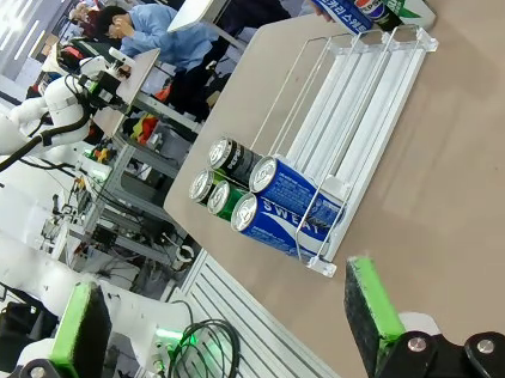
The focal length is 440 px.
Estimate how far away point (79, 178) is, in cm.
277.8
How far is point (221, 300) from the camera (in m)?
1.010
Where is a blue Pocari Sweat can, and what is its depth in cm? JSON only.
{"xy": [275, 181], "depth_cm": 53.1}
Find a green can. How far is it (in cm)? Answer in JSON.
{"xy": [225, 195], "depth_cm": 60.4}
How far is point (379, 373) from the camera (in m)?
0.087
